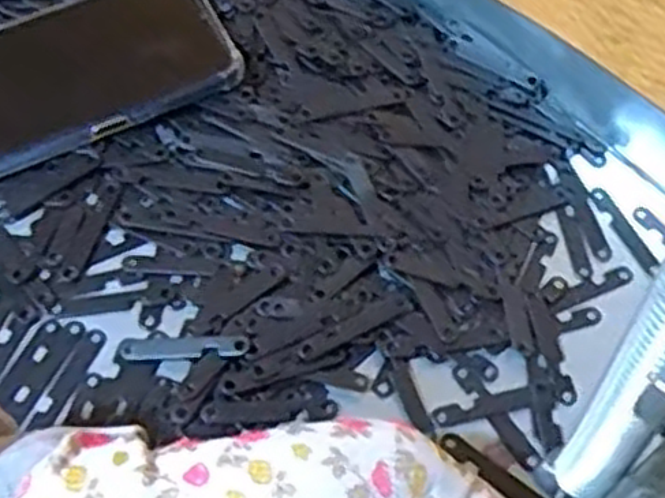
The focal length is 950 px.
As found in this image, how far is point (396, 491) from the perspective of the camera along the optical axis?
0.887 ft

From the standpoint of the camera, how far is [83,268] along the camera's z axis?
40.3 cm

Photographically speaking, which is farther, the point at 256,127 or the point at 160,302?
the point at 256,127

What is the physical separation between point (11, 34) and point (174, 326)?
0.171 metres

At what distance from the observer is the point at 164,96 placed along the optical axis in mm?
438

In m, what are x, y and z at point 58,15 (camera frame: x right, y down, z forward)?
(-0.132, -0.112, 0.462)

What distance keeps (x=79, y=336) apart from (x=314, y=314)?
0.096 meters

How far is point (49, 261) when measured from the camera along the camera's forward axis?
15.81 inches

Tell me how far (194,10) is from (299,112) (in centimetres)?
7.0

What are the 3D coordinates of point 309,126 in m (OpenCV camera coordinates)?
(-0.011, -0.058, 0.451)

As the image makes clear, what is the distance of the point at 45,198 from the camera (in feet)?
1.374

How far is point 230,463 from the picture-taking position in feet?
0.868

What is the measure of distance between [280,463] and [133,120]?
222 millimetres

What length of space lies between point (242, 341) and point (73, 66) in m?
0.159

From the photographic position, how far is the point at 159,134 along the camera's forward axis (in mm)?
437

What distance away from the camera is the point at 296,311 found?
0.389 m

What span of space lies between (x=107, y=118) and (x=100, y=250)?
0.210 feet

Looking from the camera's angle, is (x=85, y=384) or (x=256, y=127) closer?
(x=85, y=384)

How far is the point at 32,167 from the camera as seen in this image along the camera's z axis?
16.62 inches

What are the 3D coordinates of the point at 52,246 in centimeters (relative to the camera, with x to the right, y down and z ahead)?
(-11.9, -0.1, 40.7)
